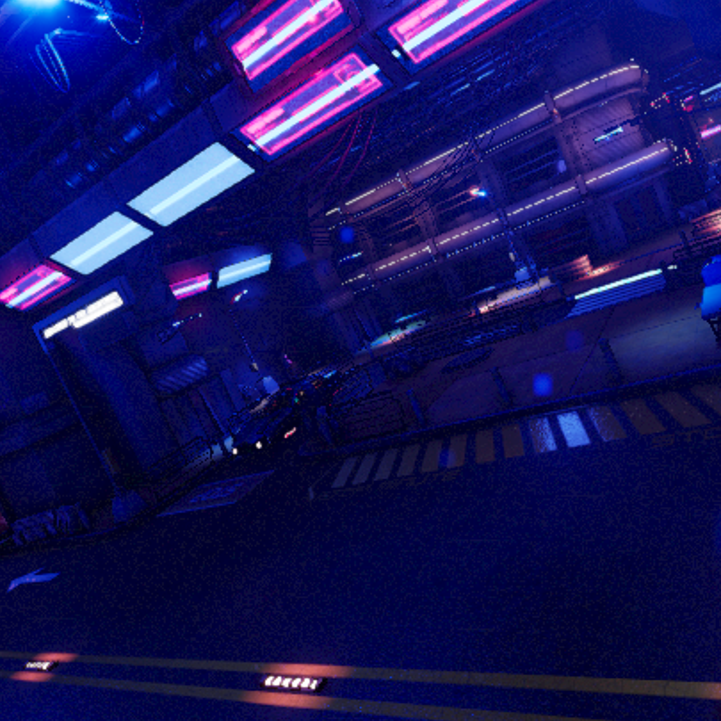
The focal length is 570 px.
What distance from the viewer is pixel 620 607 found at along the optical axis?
6.87 meters

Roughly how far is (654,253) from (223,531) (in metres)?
21.4

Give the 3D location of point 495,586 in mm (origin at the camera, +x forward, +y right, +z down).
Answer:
(8416, 2001, 3211)

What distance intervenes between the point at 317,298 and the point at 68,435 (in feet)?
53.3

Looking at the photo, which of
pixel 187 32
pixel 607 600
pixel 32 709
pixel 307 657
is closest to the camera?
pixel 607 600

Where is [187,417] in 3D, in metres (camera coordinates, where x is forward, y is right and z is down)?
(26.96, -7.46, 2.36)

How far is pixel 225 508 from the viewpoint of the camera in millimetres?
18078

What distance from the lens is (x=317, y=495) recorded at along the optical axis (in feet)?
50.6

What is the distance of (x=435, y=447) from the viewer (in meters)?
14.8

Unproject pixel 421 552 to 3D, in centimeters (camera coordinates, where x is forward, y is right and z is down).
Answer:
(1029, 113, 329)

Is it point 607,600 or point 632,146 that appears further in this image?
point 632,146

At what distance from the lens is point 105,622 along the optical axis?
14049 mm

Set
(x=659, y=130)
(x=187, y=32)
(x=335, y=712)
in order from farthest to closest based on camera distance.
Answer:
(x=659, y=130) → (x=187, y=32) → (x=335, y=712)

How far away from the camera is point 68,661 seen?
1301 cm

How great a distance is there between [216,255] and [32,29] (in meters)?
14.8

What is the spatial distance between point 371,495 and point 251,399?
64.2 feet

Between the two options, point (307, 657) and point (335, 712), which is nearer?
point (335, 712)

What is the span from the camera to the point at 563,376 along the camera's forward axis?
48.4ft

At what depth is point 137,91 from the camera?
53.6 feet

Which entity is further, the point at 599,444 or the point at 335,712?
the point at 599,444

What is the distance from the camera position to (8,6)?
2571 cm

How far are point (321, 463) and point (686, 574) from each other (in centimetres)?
1220

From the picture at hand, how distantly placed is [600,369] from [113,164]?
15.7 metres
